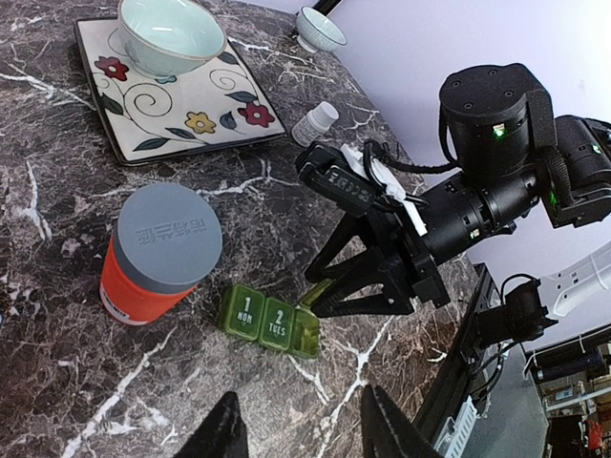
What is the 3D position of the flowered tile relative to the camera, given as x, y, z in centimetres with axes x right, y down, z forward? -9.8, -12.8, 32.3
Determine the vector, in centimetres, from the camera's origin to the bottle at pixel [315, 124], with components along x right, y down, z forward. 2.2, -12.9, 38.5
